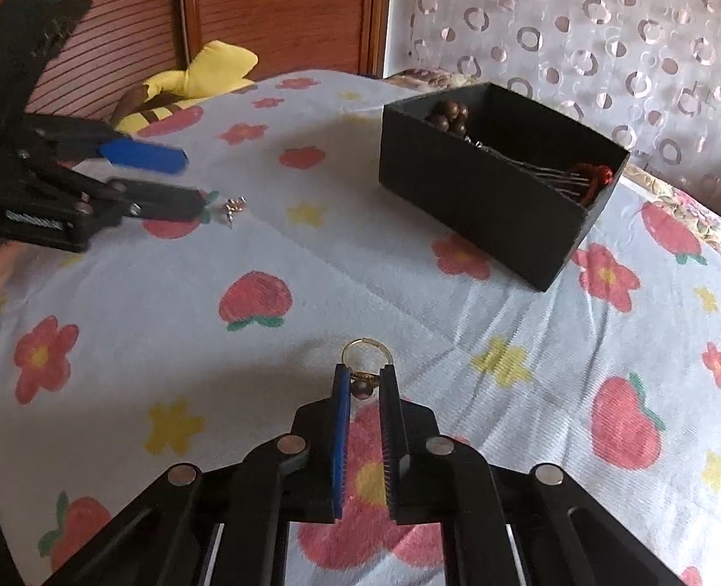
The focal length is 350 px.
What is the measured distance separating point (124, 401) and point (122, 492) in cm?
4.0

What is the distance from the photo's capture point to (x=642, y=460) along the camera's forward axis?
0.108 meters

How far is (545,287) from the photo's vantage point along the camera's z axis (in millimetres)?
167

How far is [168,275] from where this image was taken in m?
0.169

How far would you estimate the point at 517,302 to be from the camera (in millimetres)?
166

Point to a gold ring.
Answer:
(364, 354)

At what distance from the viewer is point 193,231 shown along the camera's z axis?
0.631ft

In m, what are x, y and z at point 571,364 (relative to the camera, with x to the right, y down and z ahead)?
(0.099, 0.034, 0.142)

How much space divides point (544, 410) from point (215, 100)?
0.426 metres

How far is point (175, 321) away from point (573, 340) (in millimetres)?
192

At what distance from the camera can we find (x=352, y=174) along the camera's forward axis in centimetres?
23.4

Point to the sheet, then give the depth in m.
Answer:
(231,205), 0.203 m

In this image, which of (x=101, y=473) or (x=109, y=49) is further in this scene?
(x=109, y=49)

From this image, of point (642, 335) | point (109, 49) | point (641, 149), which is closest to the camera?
point (642, 335)

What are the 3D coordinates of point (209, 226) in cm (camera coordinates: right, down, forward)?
(-9.0, -3.9, 19.5)

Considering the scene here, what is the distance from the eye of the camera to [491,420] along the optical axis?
126 mm

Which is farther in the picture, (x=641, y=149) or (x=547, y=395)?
(x=641, y=149)

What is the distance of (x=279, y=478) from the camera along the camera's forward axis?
69 mm

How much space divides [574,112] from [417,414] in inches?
82.45
